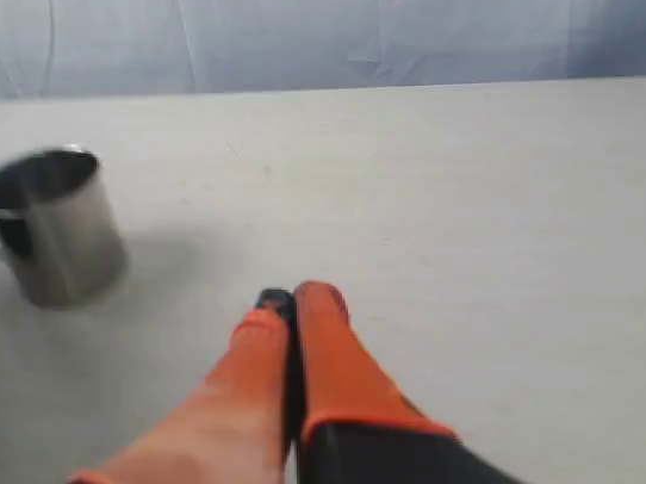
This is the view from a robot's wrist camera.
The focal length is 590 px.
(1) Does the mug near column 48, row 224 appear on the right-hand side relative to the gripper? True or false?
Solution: False.
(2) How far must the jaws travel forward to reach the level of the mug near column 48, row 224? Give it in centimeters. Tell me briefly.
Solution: Approx. 24.9 cm.
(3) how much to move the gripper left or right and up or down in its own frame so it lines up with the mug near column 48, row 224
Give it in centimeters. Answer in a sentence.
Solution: It's 15.9 cm to the left and 9.3 cm down in the gripper's frame.
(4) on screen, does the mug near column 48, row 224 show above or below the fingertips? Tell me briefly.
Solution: In the image, the mug near column 48, row 224 is above the fingertips.
